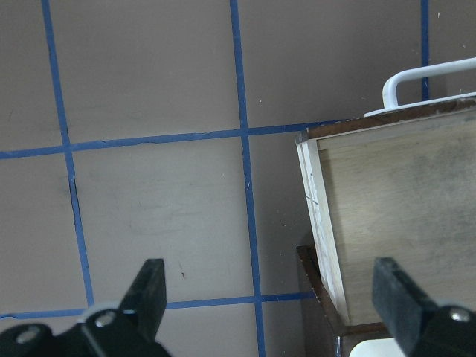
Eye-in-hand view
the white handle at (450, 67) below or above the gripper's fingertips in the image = Above.
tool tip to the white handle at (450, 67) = 26.4 cm.
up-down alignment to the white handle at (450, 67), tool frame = Up: 10.3 cm.
